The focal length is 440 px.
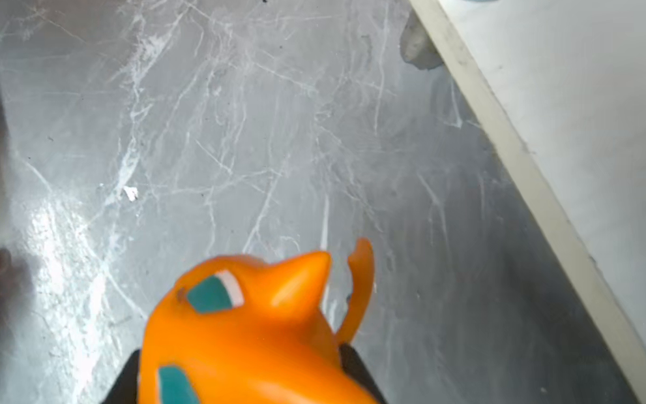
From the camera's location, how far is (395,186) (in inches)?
8.05

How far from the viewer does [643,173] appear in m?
0.141

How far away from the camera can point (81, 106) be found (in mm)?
201

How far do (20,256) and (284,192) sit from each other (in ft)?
0.419

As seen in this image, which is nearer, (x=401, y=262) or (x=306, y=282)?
(x=306, y=282)

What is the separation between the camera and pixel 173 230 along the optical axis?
0.198m

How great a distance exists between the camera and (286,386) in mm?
69

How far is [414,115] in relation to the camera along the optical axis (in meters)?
0.208

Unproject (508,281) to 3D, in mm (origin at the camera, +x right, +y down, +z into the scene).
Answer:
(72, 27, 203)

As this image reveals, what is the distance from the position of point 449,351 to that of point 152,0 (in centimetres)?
20.5

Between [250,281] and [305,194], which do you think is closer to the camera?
[250,281]

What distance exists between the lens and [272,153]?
0.203 meters

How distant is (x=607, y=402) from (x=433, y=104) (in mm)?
122

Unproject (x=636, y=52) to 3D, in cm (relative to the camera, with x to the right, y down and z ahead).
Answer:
(9.1, -4.3, 14.4)

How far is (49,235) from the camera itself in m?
0.194

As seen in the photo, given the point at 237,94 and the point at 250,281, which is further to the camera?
the point at 237,94

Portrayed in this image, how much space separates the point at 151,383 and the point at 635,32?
0.523 ft

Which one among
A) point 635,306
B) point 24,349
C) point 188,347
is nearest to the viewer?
point 188,347

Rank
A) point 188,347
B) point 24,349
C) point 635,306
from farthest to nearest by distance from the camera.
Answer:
point 24,349 > point 635,306 > point 188,347

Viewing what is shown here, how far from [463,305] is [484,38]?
0.104m

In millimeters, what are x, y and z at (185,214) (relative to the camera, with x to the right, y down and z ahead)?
(-64, 5, 198)

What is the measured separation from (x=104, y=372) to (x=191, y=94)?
0.400 feet

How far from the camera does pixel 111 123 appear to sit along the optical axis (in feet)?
0.659
